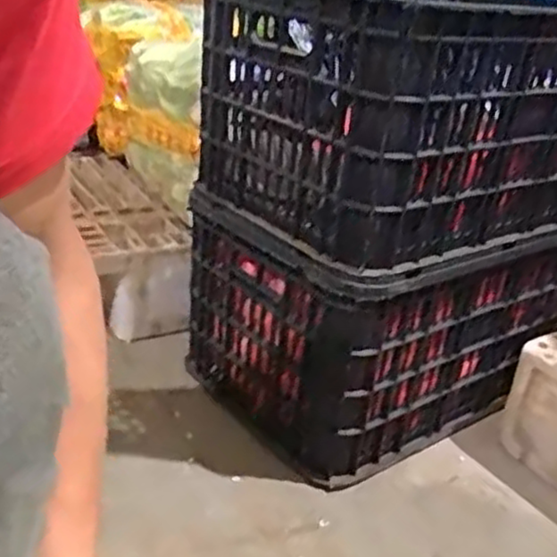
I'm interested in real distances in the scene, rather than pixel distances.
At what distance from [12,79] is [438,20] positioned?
0.45 m

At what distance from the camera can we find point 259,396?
0.90 metres

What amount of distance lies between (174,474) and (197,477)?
0.089ft

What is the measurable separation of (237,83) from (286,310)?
0.26 metres

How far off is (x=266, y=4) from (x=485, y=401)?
23.45 inches

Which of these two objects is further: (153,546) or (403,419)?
(403,419)

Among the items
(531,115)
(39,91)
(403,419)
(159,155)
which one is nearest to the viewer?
(39,91)

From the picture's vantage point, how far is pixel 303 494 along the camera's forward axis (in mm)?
819

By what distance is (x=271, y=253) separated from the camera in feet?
2.65

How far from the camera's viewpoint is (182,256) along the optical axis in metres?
1.05

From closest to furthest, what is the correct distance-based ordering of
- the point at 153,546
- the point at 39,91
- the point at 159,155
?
1. the point at 39,91
2. the point at 153,546
3. the point at 159,155

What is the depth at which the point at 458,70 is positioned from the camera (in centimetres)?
66.4

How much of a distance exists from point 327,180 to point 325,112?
68 mm

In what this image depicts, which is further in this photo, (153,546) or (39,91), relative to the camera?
(153,546)

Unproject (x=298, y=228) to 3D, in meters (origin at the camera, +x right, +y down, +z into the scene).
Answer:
(0.022, -0.054, 0.786)

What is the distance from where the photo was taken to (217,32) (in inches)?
31.66

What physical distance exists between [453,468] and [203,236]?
42.9 cm

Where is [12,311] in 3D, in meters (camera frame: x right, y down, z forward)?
(-0.077, 0.009, 0.207)

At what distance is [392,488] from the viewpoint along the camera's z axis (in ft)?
2.80

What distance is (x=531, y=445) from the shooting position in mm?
878

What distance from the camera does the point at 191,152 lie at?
104.1cm

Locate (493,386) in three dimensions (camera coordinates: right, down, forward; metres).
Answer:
(0.296, 0.148, 0.976)
